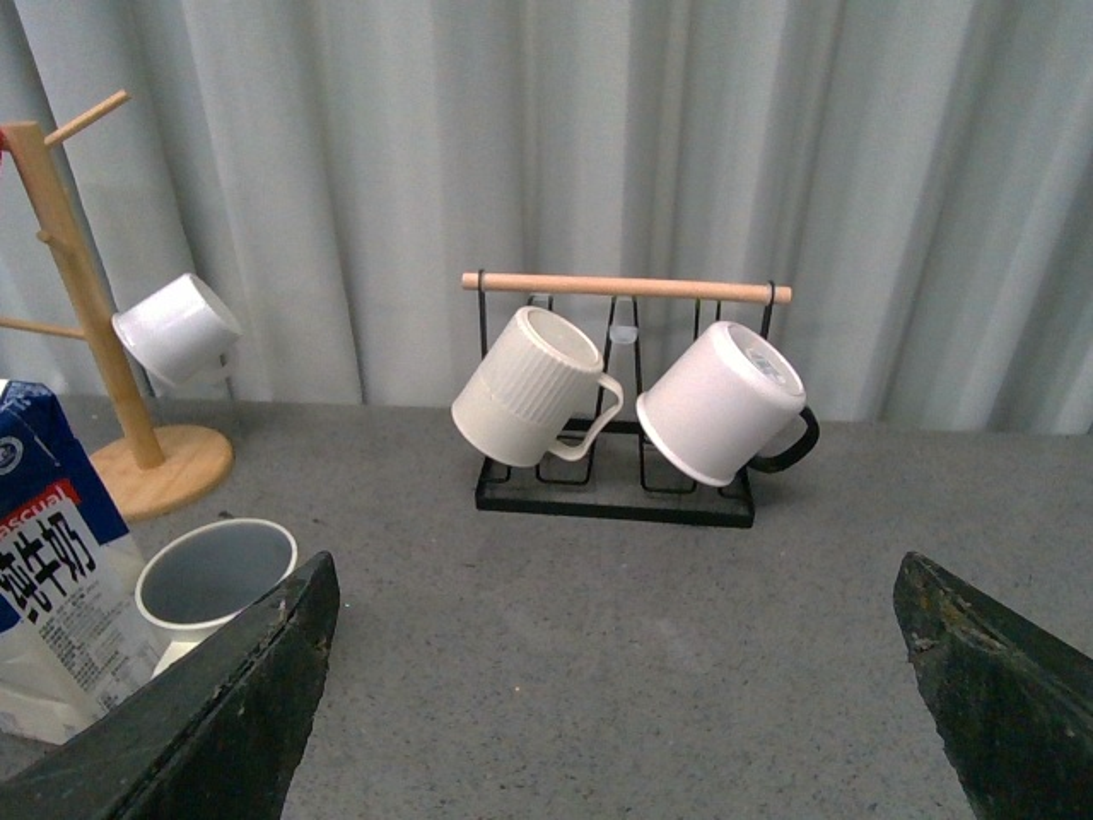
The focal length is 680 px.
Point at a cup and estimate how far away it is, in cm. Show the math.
Location: (540, 368)
Edge pixels: (496, 460), (585, 337)
Apparent size = √((585 − 496)² + (460 − 337)²) = 152 px
Real size ≈ 11.3 cm
Depth = focal length × real size ÷ apparent size = 680 × 11.3 ÷ 152 = 50.6 cm
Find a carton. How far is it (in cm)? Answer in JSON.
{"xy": [81, 650], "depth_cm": 32.3}
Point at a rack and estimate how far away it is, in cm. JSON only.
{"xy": [624, 479], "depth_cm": 59.1}
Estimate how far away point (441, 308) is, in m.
0.644
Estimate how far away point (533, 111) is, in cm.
58.2
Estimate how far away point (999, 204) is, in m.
0.589
